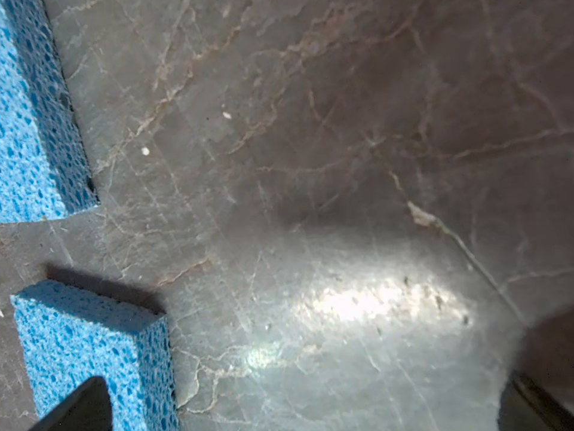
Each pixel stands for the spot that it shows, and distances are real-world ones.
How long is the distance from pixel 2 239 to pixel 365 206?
7.54 inches

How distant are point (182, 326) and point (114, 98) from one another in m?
0.082

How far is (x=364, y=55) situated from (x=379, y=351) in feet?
0.255

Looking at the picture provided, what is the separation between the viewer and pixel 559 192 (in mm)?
86

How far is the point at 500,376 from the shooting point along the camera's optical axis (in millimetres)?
105

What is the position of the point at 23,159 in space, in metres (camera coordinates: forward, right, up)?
(0.153, -0.098, 0.020)

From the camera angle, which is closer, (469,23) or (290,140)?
(469,23)

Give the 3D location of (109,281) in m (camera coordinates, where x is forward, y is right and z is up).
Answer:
(0.174, -0.074, -0.025)

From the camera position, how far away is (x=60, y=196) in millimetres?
150

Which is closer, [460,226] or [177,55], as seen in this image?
[460,226]

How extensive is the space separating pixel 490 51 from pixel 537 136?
0.065ft

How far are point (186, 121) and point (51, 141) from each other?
56mm

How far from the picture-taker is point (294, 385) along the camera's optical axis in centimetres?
14.1

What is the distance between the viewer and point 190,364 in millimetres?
164

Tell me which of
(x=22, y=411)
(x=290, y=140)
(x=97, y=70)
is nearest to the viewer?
(x=290, y=140)

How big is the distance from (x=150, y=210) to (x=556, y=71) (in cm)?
12.9

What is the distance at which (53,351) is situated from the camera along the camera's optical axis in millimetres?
180

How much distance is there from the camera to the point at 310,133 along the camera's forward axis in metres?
0.109

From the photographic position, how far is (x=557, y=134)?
0.270ft

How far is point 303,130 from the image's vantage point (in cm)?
11.0

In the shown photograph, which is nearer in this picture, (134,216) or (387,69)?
(387,69)

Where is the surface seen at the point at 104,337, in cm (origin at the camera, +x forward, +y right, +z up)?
(15.8, -6.8, -4.2)

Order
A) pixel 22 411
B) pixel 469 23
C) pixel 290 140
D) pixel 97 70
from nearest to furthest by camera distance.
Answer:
pixel 469 23 < pixel 290 140 < pixel 97 70 < pixel 22 411
